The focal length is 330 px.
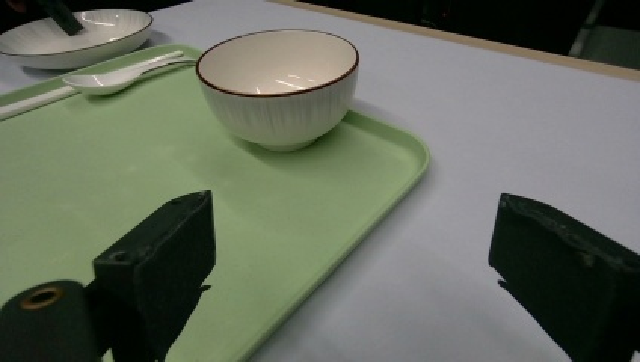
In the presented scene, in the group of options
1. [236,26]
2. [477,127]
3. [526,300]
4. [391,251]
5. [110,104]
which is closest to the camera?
[526,300]

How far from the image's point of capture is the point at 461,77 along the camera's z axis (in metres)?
0.35

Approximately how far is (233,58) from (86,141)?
14.4 cm

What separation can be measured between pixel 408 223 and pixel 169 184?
0.548 ft

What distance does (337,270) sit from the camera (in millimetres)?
183

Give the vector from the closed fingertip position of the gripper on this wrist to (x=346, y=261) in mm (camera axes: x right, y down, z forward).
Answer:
(6, 40, 75)

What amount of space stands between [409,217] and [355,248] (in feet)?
0.14

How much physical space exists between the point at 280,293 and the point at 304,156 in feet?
0.37

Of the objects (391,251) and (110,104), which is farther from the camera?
(110,104)

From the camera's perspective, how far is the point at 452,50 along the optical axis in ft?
1.29

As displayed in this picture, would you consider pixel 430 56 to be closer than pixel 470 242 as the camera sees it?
No

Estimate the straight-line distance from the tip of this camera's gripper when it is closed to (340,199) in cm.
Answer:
10.6

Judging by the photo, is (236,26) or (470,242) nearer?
(470,242)

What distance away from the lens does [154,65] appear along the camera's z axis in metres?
0.37

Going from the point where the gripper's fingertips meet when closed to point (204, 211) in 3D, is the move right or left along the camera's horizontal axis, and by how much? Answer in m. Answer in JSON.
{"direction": "left", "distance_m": 0.037}

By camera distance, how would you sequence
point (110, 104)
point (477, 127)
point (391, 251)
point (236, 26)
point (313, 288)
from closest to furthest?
point (313, 288)
point (391, 251)
point (477, 127)
point (110, 104)
point (236, 26)

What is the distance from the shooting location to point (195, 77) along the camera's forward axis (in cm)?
35.9

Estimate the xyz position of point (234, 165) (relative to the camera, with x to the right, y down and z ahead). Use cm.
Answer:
(-6.4, -1.2, 24.7)

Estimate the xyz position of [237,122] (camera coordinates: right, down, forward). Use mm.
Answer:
(-56, -40, 225)

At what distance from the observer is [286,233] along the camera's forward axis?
199mm

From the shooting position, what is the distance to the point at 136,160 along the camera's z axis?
0.26m

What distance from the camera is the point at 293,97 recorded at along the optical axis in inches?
8.12

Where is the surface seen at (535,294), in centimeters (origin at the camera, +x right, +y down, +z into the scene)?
(5.4, 2.9, 8.1)

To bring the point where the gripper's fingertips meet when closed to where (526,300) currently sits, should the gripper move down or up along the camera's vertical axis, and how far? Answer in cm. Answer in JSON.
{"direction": "down", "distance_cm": 2.5}

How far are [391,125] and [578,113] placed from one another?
17.9 cm

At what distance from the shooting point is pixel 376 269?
0.598 ft

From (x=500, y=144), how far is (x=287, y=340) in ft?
0.72
